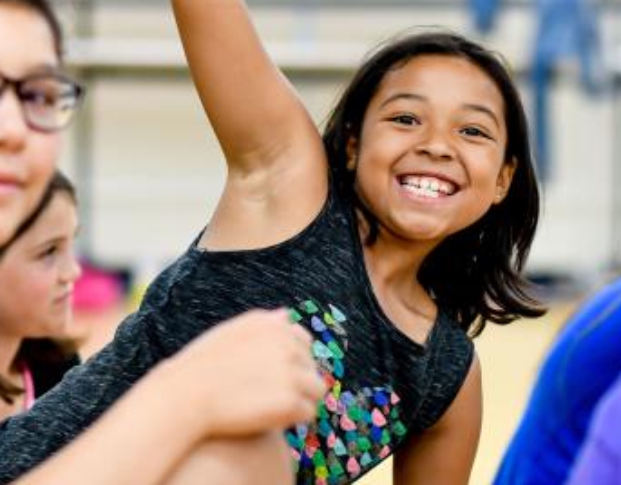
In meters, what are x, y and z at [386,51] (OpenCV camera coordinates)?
(0.09, -0.23, 2.06)

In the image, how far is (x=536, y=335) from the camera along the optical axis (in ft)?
19.7

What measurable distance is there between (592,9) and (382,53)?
4858 millimetres

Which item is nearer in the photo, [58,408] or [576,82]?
[58,408]

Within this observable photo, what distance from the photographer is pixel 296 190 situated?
6.26 feet

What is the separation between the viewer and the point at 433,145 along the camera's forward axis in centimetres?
199

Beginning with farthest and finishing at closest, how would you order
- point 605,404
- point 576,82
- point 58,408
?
point 576,82 → point 58,408 → point 605,404

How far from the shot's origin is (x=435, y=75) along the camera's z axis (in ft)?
6.67

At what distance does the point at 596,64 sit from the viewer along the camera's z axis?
22.2ft

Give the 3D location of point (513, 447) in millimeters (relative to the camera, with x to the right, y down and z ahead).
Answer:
(278, 281, 2365)

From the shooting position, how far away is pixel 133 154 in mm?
7679

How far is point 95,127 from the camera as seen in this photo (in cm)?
768

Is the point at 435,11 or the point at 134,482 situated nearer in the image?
the point at 134,482

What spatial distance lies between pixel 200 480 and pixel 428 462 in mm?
662

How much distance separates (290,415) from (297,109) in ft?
1.88

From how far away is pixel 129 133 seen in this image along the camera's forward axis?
25.1 feet

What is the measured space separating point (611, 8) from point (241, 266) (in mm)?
5476

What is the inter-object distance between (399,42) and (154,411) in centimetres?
82

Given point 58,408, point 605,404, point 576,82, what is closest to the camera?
point 605,404

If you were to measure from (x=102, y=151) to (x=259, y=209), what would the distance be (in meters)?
5.87

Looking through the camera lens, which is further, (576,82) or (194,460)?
(576,82)

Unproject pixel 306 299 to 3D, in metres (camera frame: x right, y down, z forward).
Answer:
(0.00, 0.06, 1.89)

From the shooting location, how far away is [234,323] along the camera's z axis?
1.44 meters
